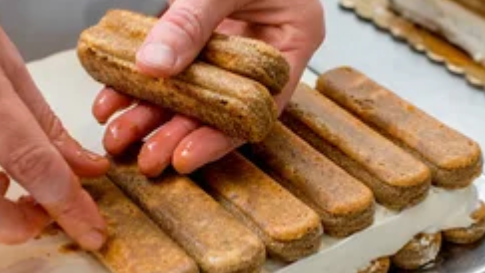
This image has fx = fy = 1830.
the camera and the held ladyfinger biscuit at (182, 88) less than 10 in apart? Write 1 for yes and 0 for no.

0

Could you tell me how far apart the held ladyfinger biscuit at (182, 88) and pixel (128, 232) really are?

About 2.6 in

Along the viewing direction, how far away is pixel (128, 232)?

About 29.1 in

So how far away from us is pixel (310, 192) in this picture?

About 30.0 in

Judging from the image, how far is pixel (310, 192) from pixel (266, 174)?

About 1.1 in

